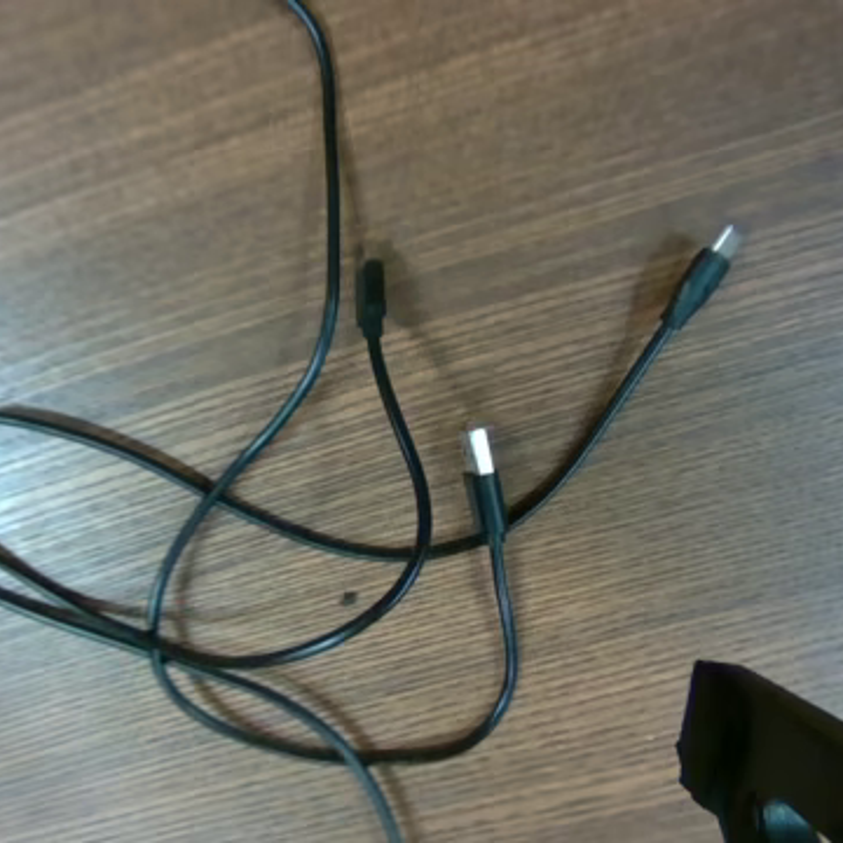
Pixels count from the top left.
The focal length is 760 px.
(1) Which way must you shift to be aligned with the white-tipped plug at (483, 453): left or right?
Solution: right
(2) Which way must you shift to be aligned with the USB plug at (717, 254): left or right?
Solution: right
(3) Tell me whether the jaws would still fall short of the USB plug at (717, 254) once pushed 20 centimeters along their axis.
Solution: no
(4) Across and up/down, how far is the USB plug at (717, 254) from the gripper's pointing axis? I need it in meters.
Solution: 0.097 right, 0.030 up
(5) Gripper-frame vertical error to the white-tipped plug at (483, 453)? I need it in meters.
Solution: 0.021 down
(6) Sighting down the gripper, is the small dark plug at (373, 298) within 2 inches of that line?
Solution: yes
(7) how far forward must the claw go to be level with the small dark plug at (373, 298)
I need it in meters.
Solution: 0.124
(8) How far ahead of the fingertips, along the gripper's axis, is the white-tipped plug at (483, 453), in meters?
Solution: 0.110
